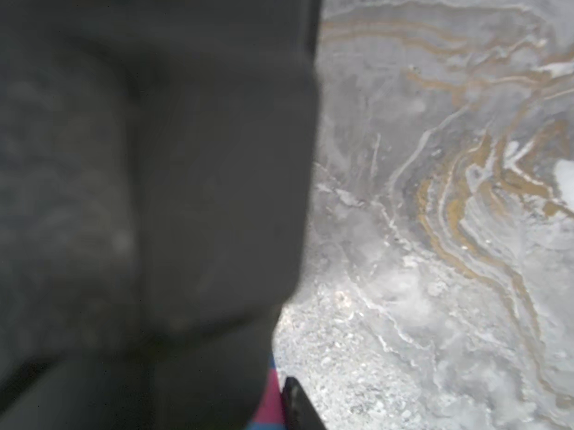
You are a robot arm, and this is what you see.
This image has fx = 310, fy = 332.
Please tell me the depth of the spot at (464, 222) as seen from the camera. No need to be exact. Answer in a sentence.
Answer:
The range from the camera to the spot at (464, 222) is 12 centimetres.
Is it more than 27 centimetres from the camera to the spot at (401, 406)? True or false?
Answer:
false
From where this photo was taken, how far away is the spot at (392, 416)? No need to be exact. Answer in a sentence.
Answer:
The camera is separated from the spot at (392, 416) by 14 centimetres.
How long would a straight line from the spot at (464, 222) to the spot at (401, 406) be? No need to be exact. Answer in a sentence.
Answer:
The 3D distance between the spot at (464, 222) and the spot at (401, 406) comes to 8 centimetres.
